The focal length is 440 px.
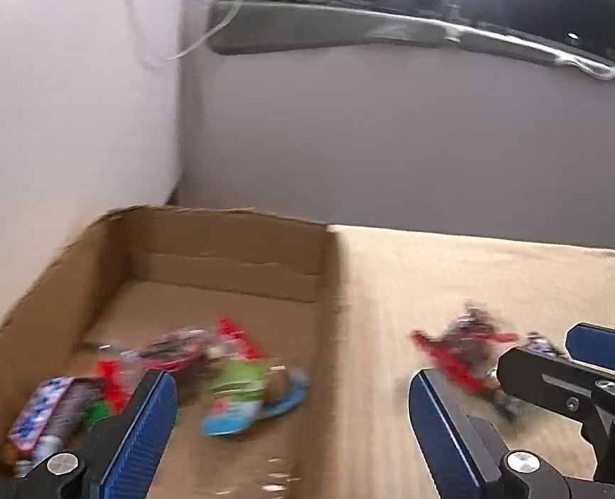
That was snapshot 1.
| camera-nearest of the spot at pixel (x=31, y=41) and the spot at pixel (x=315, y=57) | The spot at pixel (x=31, y=41). |
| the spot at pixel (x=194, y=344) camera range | 9.0 inches. |
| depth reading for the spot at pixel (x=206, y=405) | 8.9 inches. |
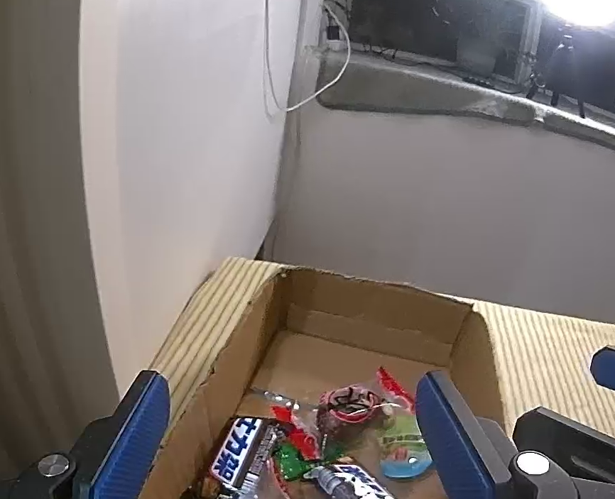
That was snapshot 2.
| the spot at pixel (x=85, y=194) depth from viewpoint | 7.2 inches. |
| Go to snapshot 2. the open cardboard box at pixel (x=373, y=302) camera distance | 13.6 inches. |
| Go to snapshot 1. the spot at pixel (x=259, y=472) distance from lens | 7.7 inches. |
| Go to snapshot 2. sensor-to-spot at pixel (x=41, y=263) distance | 8.2 inches. |
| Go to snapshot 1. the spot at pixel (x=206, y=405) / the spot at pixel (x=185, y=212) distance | 5.3 inches. |
